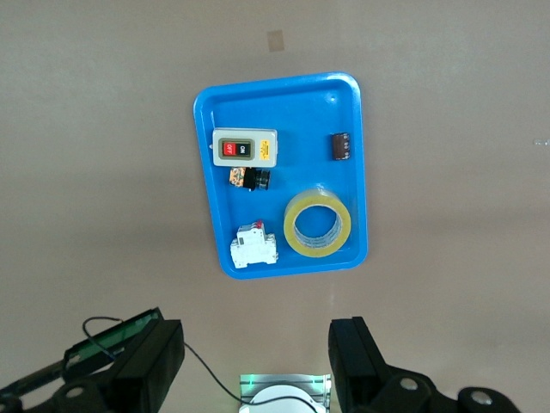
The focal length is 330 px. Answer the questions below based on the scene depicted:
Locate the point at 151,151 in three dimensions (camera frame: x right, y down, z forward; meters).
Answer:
(-0.217, -0.101, 0.573)

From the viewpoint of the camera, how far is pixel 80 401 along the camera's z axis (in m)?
0.108

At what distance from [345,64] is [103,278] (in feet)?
1.928

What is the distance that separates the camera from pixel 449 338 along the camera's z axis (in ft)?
2.219

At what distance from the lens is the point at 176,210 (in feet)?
1.977

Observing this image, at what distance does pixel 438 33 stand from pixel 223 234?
1.563ft

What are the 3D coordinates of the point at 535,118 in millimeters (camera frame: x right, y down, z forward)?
(431, -154, 552)

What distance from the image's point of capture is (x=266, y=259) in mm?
587

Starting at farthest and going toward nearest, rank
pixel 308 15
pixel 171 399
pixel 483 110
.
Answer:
pixel 171 399 > pixel 483 110 > pixel 308 15

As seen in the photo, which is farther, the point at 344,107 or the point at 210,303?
the point at 210,303

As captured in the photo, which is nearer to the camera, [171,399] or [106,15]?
[106,15]

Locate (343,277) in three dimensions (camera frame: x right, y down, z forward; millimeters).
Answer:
(126, 129, 640)

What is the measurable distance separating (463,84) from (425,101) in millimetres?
64

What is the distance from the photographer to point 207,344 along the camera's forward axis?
0.684 metres

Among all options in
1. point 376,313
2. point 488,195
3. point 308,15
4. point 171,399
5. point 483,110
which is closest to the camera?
point 308,15

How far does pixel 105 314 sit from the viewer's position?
0.666m

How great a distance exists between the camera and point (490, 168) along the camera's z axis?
1.890 ft

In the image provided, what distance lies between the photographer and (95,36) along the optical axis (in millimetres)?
522

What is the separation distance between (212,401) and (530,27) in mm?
908

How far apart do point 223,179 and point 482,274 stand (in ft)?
1.711

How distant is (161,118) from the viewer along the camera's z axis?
1.826 ft

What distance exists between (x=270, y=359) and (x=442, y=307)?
0.363 m

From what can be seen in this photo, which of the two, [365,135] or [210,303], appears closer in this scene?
[365,135]
